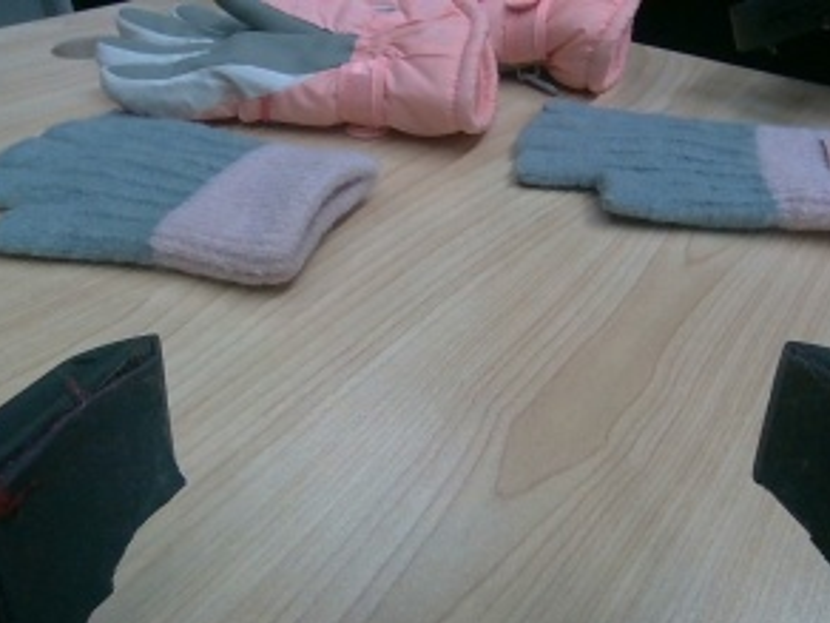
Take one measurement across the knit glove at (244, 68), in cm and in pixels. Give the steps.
Real size ≈ 18.7 cm
Edge pixels: (100, 68), (496, 68)
Apparent size = 496 − 100 = 396 px
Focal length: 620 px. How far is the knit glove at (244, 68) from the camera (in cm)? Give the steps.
Depth = focal length × real size ÷ apparent size = 620 × 18.7 ÷ 396 = 29.3 cm
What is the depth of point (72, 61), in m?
0.376
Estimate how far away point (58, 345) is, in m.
0.185
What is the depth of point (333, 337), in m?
0.190
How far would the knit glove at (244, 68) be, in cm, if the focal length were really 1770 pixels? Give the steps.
Depth = focal length × real size ÷ apparent size = 1770 × 18.7 ÷ 396 = 83.6 cm
